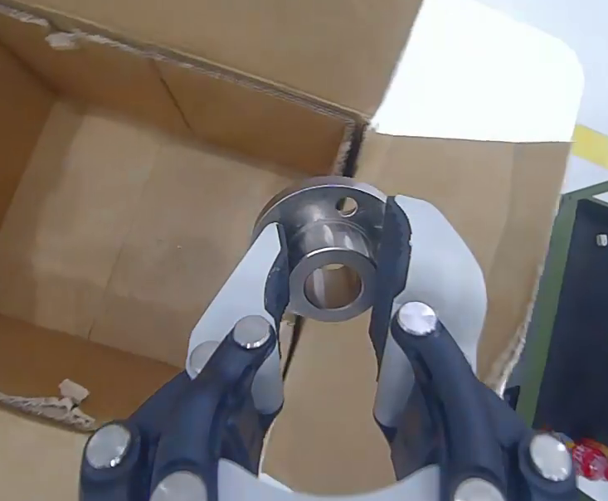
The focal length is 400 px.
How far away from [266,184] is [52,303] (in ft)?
0.760

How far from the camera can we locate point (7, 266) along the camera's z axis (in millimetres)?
396

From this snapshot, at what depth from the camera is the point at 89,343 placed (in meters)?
0.384

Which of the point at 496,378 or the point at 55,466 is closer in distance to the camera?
the point at 496,378

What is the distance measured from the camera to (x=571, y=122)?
434mm

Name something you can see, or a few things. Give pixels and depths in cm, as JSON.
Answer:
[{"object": "flanged metal bushing", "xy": [319, 211], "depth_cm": 13.2}]

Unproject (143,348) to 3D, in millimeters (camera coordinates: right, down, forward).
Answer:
(-156, 95, 396)

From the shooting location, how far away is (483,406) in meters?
0.072

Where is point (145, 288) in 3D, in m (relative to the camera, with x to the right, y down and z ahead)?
(-0.156, 0.037, 0.401)

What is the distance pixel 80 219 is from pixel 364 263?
0.366 metres

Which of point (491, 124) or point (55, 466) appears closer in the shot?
point (55, 466)

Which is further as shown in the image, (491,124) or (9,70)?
(491,124)

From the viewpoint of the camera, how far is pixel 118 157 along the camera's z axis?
0.407 m

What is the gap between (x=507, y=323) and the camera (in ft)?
0.612

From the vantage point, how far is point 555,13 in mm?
1103

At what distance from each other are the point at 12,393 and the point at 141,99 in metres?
0.243

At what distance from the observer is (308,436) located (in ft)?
0.773

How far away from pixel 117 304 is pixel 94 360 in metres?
0.065
